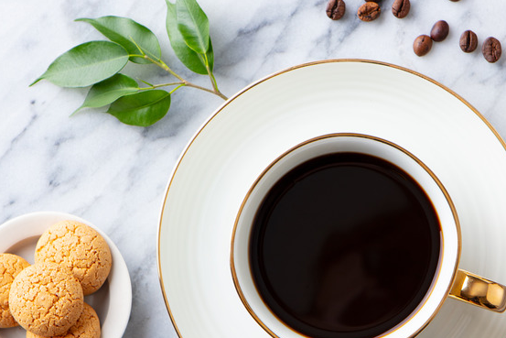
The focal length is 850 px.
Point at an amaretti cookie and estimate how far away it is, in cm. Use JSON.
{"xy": [77, 252], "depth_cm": 46.3}
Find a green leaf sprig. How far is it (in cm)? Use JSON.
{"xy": [138, 51], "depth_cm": 48.3}
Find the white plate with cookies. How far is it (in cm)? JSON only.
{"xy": [90, 285], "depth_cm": 46.9}
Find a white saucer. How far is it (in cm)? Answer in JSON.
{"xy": [227, 187], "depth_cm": 43.9}
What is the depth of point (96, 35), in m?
0.497
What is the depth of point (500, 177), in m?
0.440
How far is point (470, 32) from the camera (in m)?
0.484
